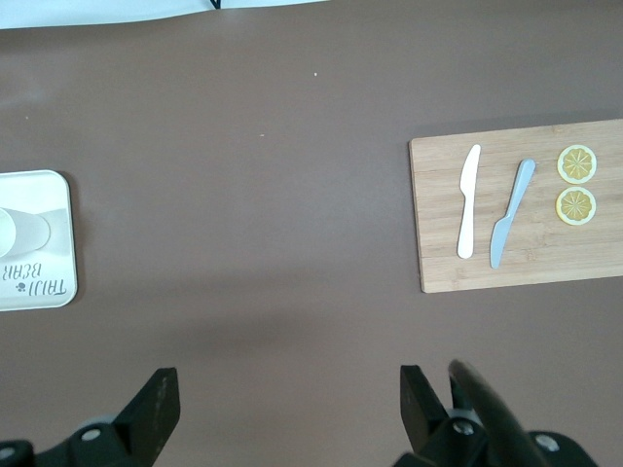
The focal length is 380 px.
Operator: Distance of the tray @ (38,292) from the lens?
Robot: 0.606 m
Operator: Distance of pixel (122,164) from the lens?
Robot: 0.601 m
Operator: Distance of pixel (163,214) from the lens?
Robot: 0.601 m
